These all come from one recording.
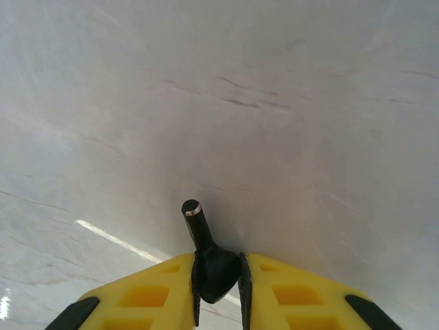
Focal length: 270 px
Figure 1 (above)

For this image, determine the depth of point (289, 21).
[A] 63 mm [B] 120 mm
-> [A] 63 mm
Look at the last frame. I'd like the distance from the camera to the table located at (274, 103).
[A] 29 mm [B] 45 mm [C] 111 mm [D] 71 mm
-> [D] 71 mm
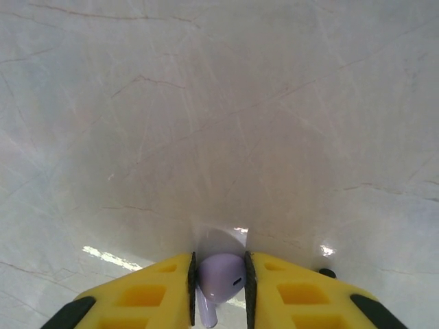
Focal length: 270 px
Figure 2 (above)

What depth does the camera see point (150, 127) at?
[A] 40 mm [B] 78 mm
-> [B] 78 mm
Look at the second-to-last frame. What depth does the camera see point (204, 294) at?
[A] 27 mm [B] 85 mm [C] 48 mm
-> [B] 85 mm
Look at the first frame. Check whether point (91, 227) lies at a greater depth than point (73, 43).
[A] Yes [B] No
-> [A] Yes
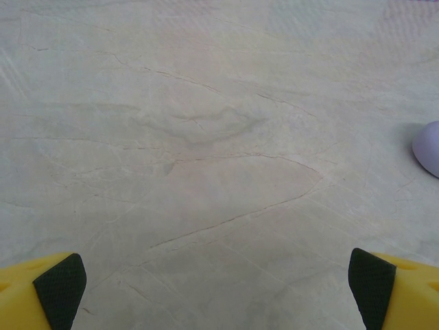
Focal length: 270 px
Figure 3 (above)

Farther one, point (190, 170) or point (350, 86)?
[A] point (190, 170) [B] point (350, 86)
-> [B] point (350, 86)
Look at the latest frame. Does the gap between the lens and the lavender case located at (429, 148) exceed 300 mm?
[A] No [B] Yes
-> [A] No
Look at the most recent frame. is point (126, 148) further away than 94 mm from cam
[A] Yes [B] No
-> [A] Yes
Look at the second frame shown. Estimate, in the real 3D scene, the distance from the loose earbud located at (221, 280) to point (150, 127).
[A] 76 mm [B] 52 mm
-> [B] 52 mm
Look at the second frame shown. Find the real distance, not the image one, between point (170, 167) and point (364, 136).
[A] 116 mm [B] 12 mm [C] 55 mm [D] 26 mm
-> [C] 55 mm
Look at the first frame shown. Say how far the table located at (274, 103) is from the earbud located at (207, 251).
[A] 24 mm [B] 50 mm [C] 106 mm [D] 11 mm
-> [B] 50 mm
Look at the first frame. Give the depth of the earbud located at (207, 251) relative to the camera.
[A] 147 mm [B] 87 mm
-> [B] 87 mm
